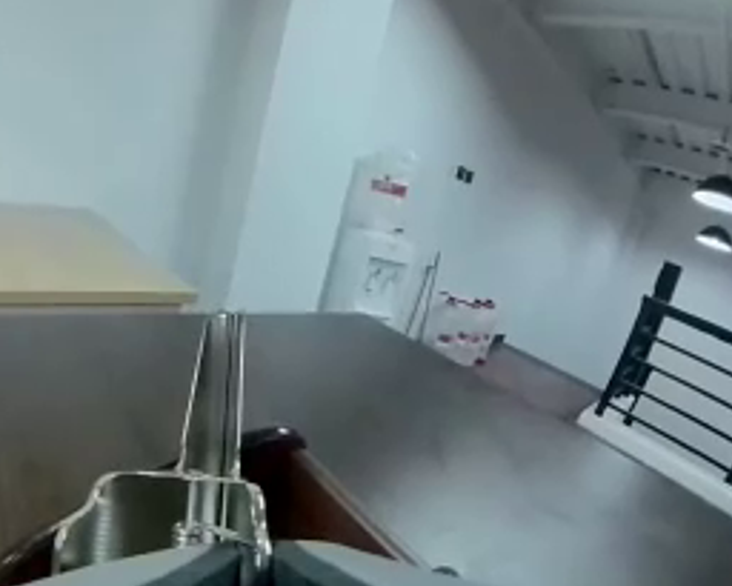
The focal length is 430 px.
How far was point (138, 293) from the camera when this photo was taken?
66.5 centimetres

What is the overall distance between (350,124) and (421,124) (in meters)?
0.82

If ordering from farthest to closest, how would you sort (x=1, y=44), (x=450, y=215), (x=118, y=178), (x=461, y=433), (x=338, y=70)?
(x=450, y=215) > (x=338, y=70) > (x=118, y=178) > (x=1, y=44) > (x=461, y=433)

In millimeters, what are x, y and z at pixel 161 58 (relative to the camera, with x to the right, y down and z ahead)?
(-702, -885, 1376)

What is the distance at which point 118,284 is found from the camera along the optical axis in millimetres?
667

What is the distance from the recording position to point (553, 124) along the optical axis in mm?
3622

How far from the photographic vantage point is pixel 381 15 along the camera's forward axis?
1754 millimetres

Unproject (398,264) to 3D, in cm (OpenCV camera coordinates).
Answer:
(16.4, -14.3, 218.6)

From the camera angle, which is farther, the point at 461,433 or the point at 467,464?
the point at 461,433

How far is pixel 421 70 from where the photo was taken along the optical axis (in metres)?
2.37

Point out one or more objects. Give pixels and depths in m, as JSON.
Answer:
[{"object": "dark brown container", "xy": [307, 481], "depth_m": 0.176}]

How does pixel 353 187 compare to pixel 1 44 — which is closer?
pixel 1 44

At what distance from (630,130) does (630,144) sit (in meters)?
0.20

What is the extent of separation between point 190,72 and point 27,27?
609 millimetres

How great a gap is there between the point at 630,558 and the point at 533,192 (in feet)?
12.17

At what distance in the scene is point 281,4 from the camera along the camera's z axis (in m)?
1.47

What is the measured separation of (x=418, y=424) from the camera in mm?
487

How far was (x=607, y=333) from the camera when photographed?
5.83m
